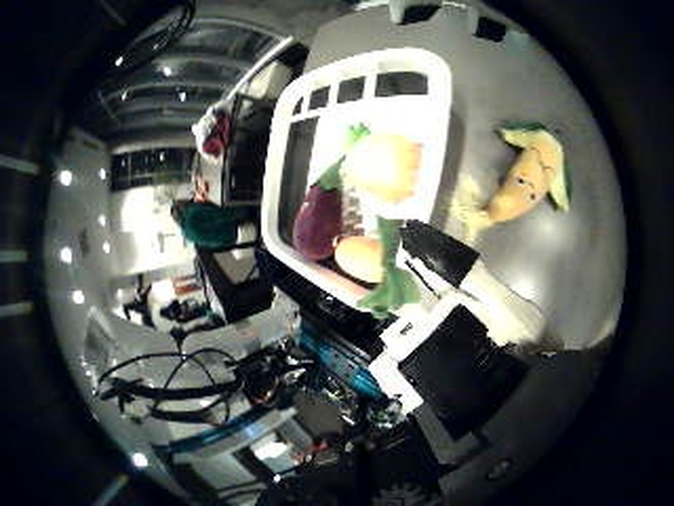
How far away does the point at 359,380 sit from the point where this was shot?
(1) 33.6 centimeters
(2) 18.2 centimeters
1
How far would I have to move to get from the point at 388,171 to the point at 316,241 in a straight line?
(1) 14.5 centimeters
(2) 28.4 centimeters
1
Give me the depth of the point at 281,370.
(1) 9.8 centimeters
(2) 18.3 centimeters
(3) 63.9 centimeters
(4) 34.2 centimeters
4
